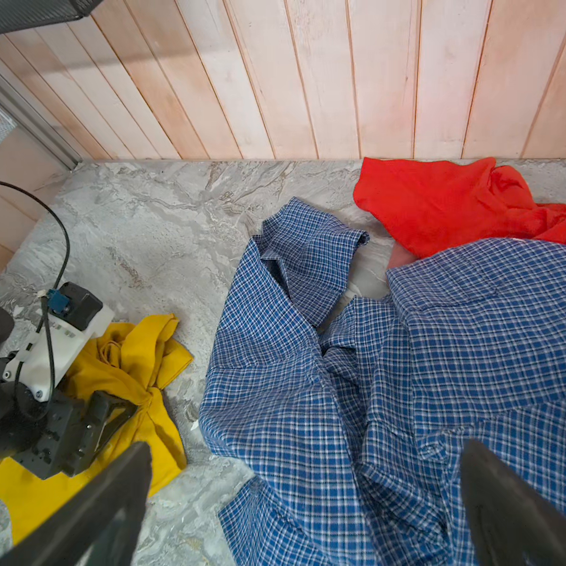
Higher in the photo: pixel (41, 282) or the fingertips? pixel (41, 282)
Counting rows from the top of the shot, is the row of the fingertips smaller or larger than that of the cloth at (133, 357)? larger
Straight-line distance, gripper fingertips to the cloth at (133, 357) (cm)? 33.3 centimetres
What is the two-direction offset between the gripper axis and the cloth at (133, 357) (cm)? left 19.3 centimetres, down 15.2 centimetres
